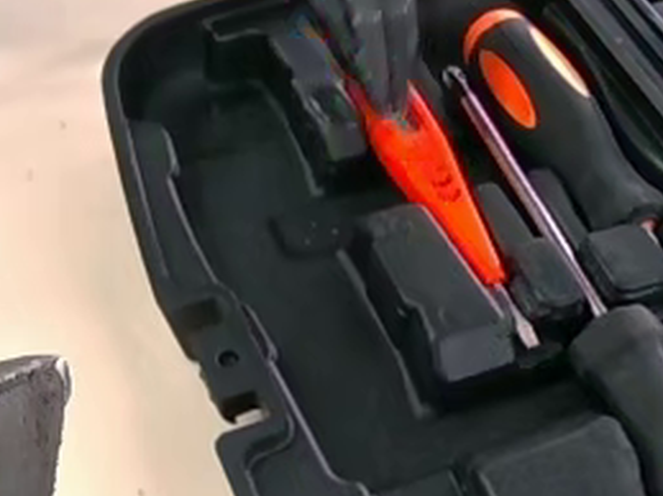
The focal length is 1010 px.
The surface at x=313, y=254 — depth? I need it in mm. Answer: 260
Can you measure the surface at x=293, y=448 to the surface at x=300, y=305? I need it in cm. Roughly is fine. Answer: 5
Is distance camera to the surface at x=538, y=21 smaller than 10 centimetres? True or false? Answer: False.
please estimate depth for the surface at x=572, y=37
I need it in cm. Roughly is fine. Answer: 30
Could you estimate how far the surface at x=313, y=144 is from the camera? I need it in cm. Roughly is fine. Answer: 28
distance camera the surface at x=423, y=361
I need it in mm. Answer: 230
